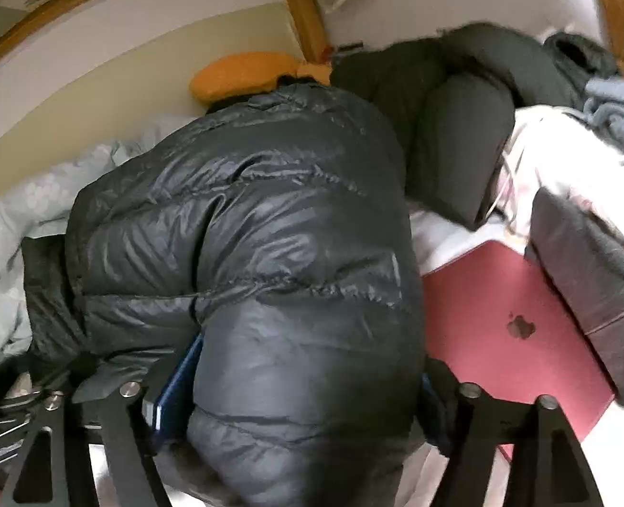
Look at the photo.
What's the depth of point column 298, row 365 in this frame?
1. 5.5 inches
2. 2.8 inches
2.
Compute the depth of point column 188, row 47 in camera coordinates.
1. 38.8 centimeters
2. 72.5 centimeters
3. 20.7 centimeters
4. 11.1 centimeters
2.
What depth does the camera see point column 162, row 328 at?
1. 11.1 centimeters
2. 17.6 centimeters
1.
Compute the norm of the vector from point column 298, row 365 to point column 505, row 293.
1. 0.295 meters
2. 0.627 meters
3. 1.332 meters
1.
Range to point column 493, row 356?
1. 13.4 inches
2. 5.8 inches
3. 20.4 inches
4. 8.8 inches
4.
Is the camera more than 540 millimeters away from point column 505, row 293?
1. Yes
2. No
2.
